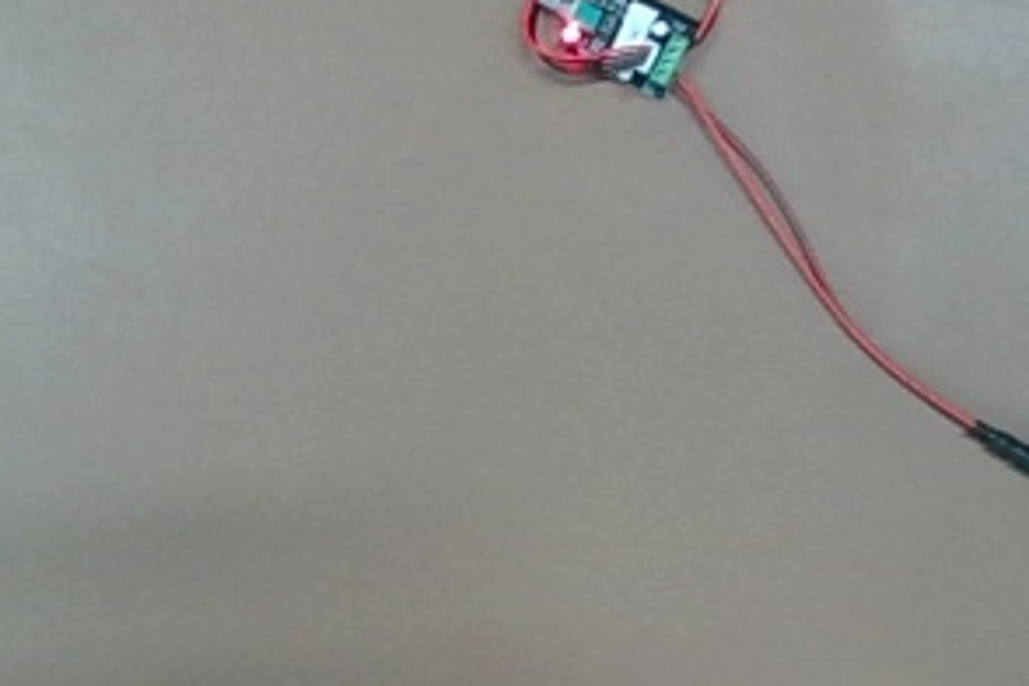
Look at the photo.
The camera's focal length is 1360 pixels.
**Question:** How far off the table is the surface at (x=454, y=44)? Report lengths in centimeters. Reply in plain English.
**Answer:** Measured up from the table, the surface at (x=454, y=44) is at 0.0 centimetres.

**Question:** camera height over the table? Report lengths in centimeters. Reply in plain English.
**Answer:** The lens's height over the table is 57.2 centimetres.

